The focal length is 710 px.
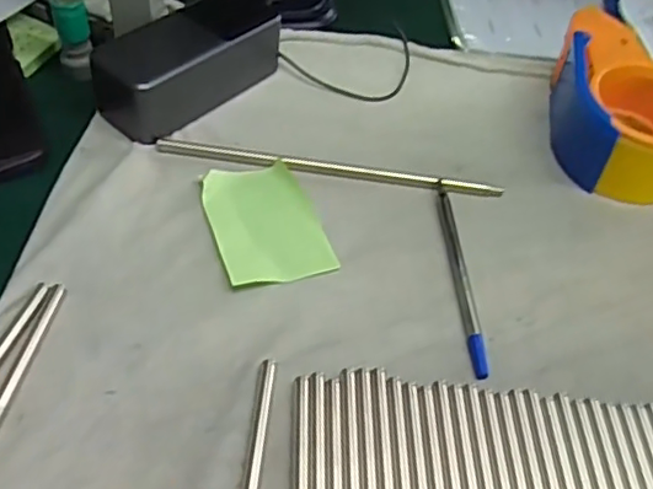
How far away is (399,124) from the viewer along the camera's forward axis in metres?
0.520

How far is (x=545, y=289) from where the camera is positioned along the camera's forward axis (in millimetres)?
424

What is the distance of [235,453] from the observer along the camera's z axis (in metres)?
0.338

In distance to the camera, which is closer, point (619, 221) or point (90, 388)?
point (90, 388)

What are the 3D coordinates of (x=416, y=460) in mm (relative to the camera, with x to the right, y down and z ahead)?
(43, 103, 340)

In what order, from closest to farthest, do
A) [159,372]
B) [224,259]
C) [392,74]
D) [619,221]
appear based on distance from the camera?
[159,372]
[224,259]
[619,221]
[392,74]

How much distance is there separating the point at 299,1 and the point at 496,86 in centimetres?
17.1

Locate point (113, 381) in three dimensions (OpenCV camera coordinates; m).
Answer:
(-0.106, 0.069, 0.360)

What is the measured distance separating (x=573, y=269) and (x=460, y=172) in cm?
10.4

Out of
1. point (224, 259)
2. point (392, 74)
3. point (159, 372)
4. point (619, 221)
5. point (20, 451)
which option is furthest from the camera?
point (392, 74)

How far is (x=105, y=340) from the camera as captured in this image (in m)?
0.375

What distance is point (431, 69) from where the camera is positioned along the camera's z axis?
21.95 inches

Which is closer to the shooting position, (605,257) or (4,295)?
(4,295)

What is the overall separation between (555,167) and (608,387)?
0.178 m

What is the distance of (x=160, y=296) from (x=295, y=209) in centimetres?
10.1

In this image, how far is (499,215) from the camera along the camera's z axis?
0.456 meters

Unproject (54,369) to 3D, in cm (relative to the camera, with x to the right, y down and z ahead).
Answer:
(-13.7, 6.3, 36.3)

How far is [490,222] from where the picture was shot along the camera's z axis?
0.451m

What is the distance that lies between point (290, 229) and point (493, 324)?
13.2cm

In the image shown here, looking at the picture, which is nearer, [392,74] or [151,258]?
[151,258]

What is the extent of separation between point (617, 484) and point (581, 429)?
0.031m

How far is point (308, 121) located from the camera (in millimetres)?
520

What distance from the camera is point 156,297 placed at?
1.291 feet
